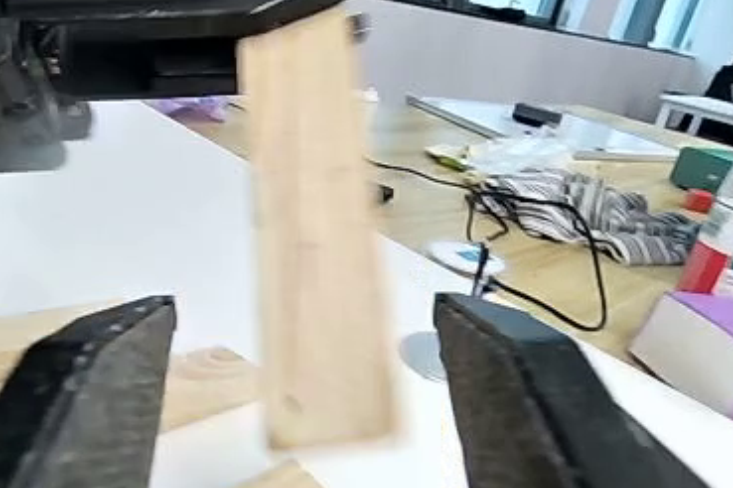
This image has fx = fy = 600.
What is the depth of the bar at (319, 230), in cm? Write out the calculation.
True size ≈ 9.2 cm
Edges: (306, 20), (333, 444)
Size in pixels = √((333 − 306)² + (444 − 20)²) = 425 px
Depth = focal length × true size ÷ size in pixels = 600 × 9.2 ÷ 425 = 13.0 cm
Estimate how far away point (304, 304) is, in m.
0.13
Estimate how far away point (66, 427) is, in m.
0.06
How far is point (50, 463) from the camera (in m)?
0.06
